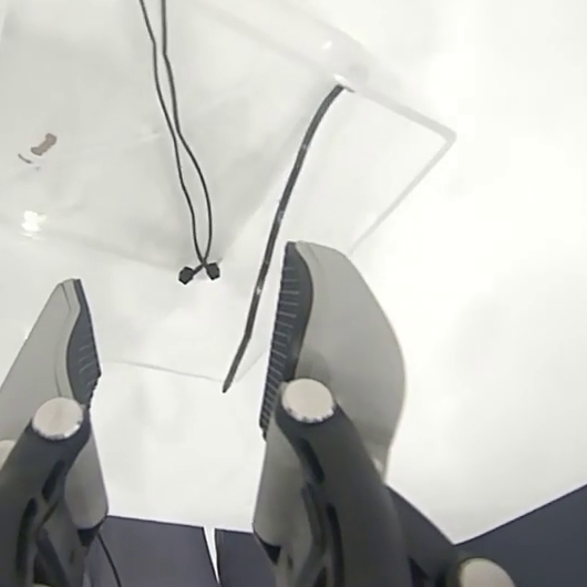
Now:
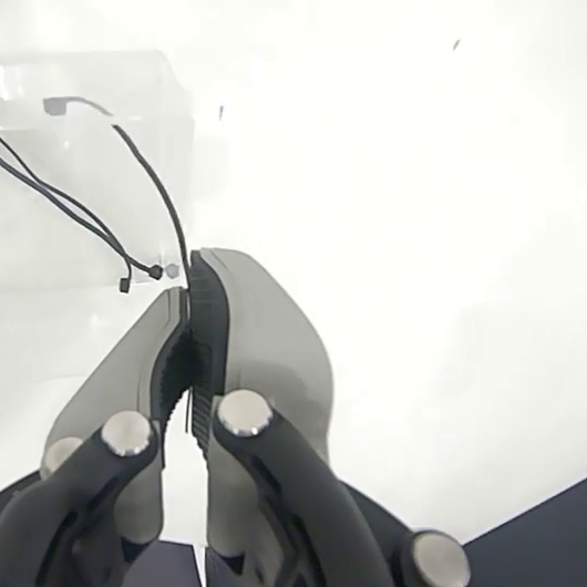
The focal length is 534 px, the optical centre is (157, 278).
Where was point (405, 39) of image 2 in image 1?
out of view
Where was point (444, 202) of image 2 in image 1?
[580, 177]
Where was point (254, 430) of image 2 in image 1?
moved
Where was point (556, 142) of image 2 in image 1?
out of view
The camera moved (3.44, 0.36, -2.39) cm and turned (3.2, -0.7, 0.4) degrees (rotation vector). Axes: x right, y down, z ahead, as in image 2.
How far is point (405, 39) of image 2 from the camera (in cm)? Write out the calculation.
Match in image 1: out of view, so can't triangulate
Depth ≈ 14.7 cm
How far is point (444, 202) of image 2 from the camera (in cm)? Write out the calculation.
Match in image 1: (580, 177)
Lens distortion: too large to triangulate
Depth ≈ 18.9 cm
